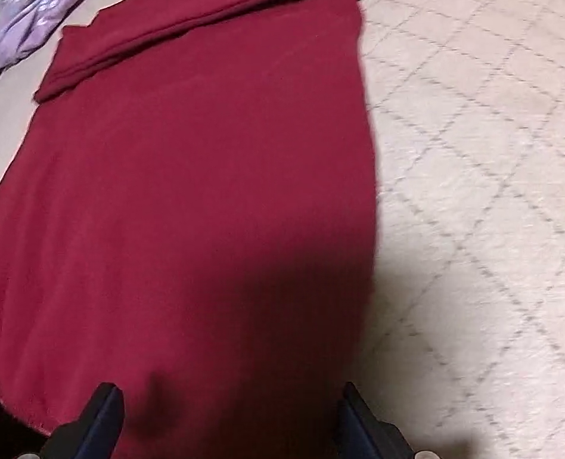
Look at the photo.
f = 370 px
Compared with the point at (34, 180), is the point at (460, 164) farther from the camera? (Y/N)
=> N
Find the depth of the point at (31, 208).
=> approximately 230 mm
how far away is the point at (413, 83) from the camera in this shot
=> approximately 164 mm
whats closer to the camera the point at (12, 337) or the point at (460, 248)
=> the point at (460, 248)
